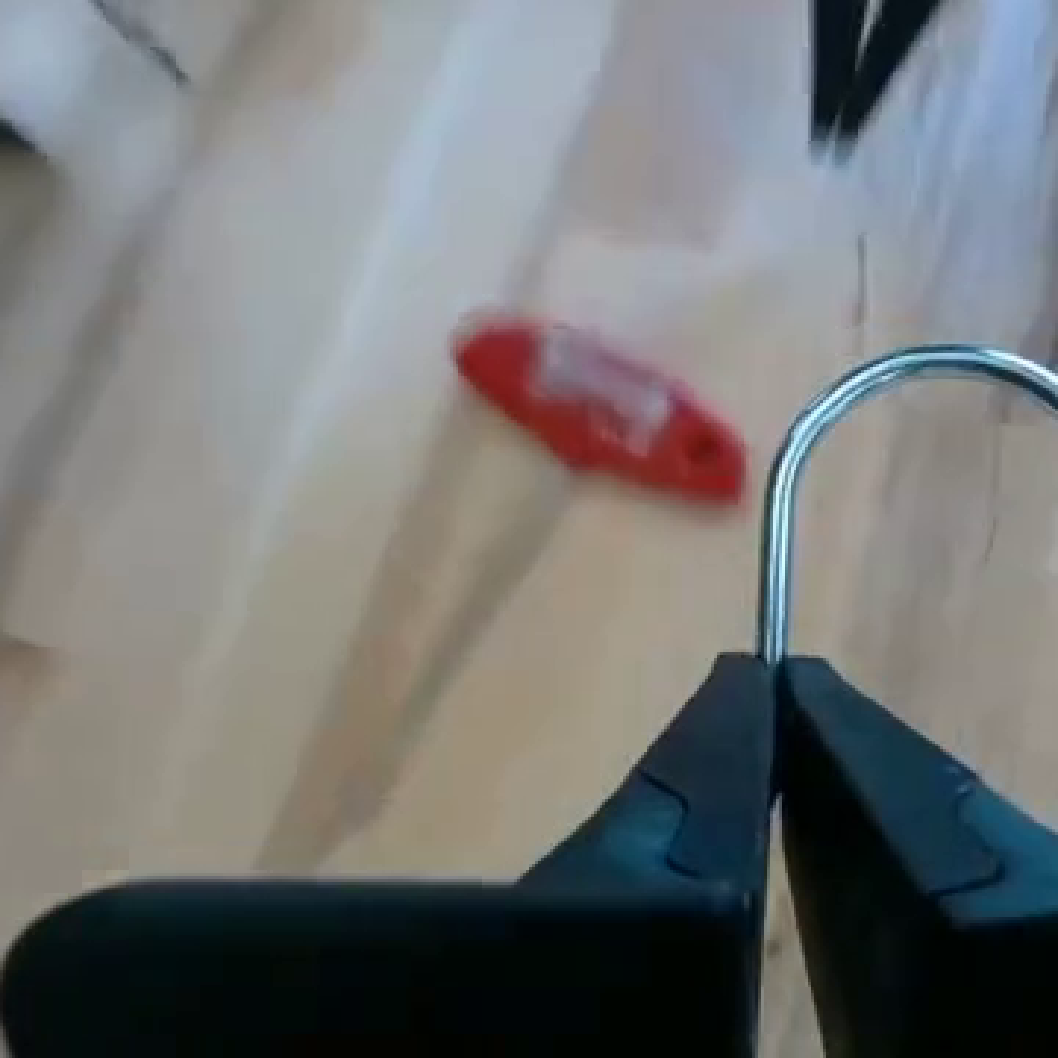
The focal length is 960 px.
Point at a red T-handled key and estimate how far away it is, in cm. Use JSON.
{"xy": [603, 409], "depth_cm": 20.6}
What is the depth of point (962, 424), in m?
0.207
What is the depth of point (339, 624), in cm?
21.9
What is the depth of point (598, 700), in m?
0.202
